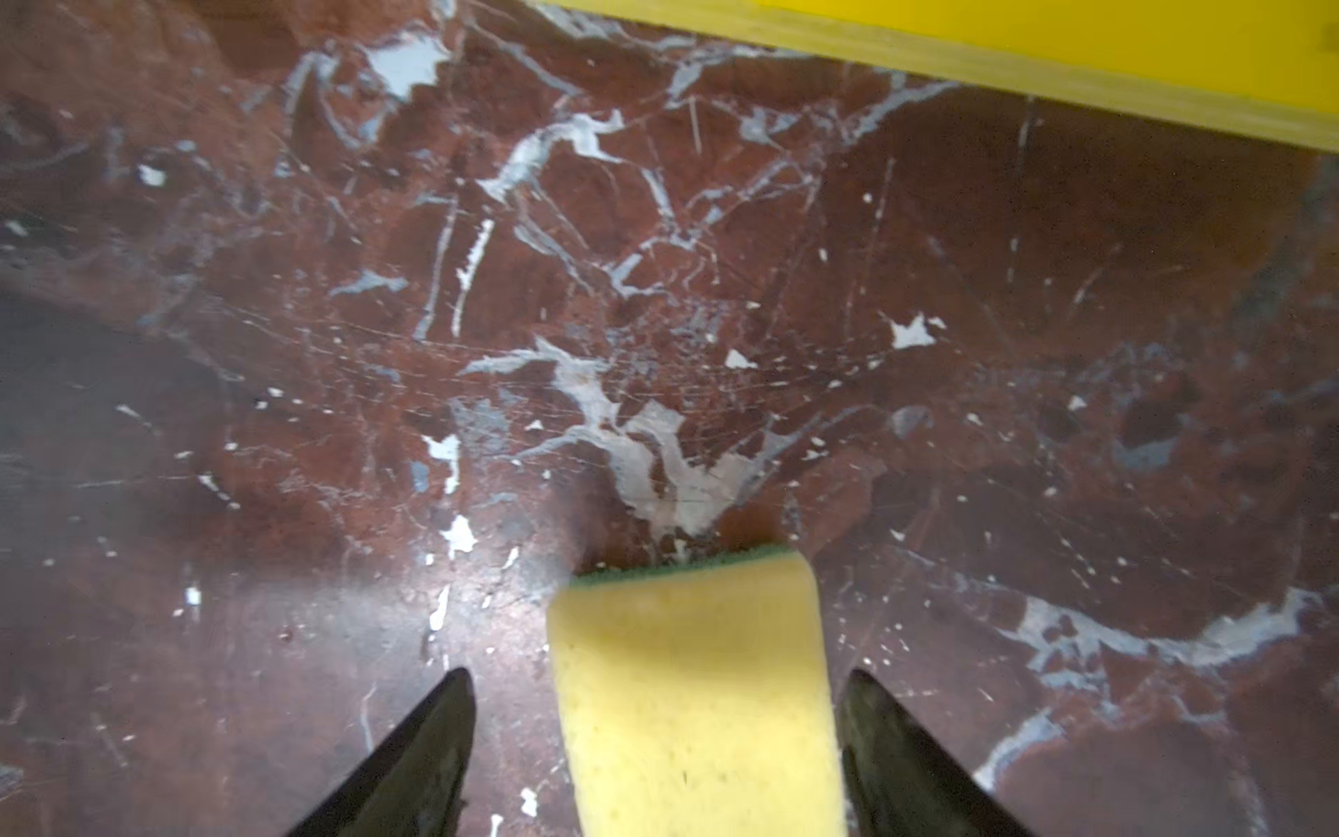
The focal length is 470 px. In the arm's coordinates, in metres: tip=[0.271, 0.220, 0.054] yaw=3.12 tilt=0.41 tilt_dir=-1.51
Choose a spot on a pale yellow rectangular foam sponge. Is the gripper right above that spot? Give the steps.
Pale yellow rectangular foam sponge: pixel (690, 669)
Going straight down, the gripper lands at: (650, 630)
Gap right in the image ≈ 0.010 m
Gap up in the image ≈ -0.009 m
Image right, in the arm's axes = (cos(yaw), sin(yaw)) = (cos(3.12), sin(3.12)) = (-1.000, 0.022)
Image up, in the arm's axes = (-sin(yaw), cos(yaw)) = (-0.022, -1.000)
Move = gap right * image right + gap up * image up = 0.010 * (-1.000, 0.022) + (-0.009) * (-0.022, -1.000) = (-0.010, 0.009) m
New position = tip + move = (0.271, 0.220) + (-0.010, 0.009) = (0.261, 0.229) m
Distance to move = sqrt((-0.010)^2 + 0.009^2) = 0.013 m
Lined up (within 0.02 m)? 0.013 < 0.02, so yes
